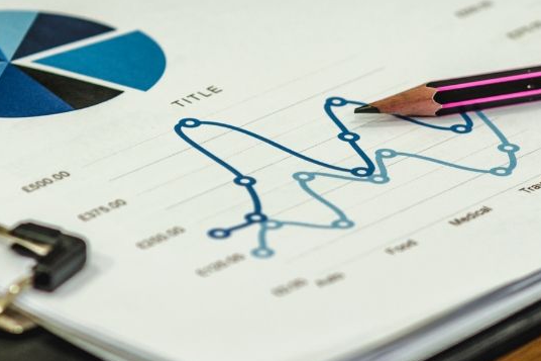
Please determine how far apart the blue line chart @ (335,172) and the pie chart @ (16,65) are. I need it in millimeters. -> Approximately 87 millimeters.
